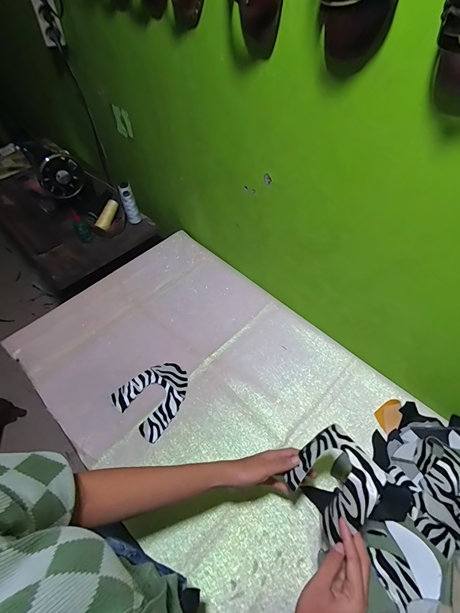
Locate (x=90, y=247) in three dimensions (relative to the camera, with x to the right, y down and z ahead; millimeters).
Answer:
(-488, -207, 1070)

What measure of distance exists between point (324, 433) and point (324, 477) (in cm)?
17.6

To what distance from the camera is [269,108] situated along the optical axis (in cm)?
53.5

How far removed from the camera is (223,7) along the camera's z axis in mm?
484

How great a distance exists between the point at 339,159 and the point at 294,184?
9.5cm

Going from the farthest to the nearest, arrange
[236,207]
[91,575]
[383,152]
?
[236,207], [383,152], [91,575]

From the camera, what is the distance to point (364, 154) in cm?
47.1

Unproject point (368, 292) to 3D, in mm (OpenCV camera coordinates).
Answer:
(280, -28, 619)

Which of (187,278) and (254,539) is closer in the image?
(254,539)

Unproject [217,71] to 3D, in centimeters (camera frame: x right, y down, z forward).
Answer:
(-2.3, -44.3, 57.6)

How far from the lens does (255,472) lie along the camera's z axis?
1.566 ft

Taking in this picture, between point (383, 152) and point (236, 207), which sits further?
point (236, 207)

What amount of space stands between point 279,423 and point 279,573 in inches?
9.91

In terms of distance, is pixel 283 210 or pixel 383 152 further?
pixel 283 210

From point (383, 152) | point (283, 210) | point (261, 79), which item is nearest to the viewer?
point (383, 152)

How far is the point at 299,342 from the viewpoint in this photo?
2.570ft

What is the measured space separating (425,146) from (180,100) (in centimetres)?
56.3

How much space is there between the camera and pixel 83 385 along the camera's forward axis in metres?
0.750

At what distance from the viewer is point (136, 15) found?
2.136ft

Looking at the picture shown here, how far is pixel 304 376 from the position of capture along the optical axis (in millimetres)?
732

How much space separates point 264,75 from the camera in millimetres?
503

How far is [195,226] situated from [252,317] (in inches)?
14.94

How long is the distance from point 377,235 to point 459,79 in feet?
0.782
